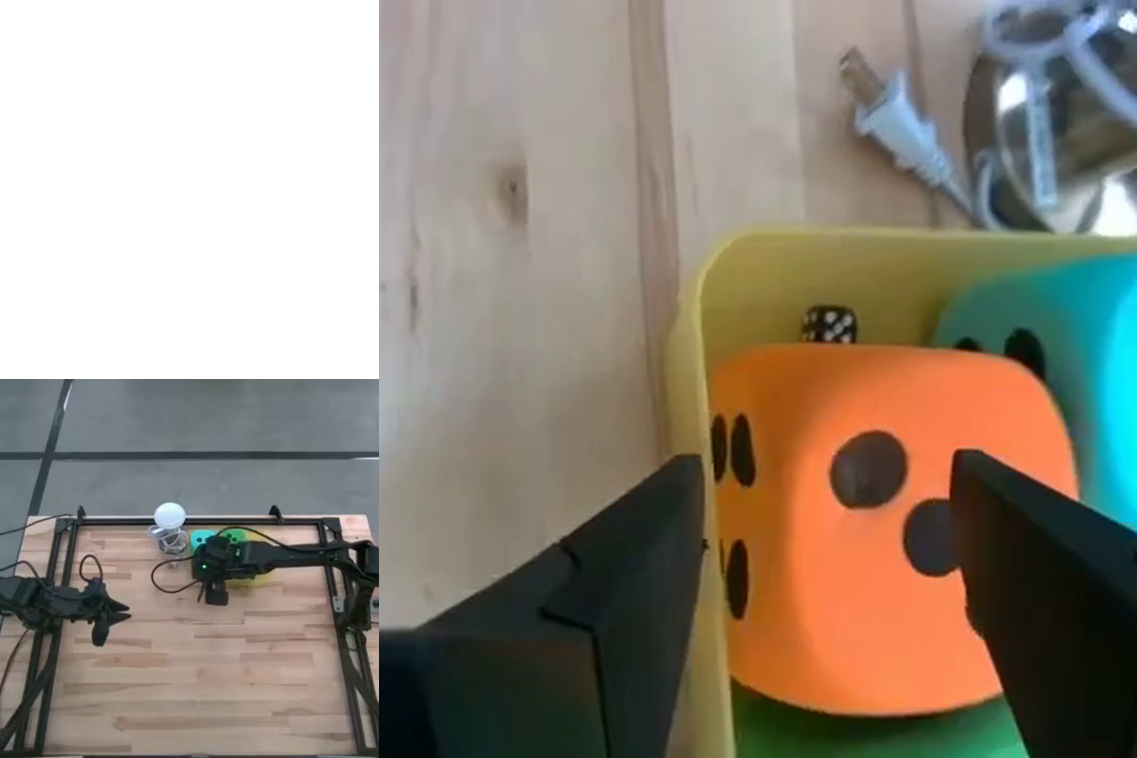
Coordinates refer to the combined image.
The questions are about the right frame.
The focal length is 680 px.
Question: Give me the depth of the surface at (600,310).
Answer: 0.209 m.

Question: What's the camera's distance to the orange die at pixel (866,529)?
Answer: 0.146 m.

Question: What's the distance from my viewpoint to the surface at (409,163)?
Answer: 0.193 m.

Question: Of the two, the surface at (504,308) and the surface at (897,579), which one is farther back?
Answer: The surface at (504,308).

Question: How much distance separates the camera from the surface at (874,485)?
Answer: 0.147 m.

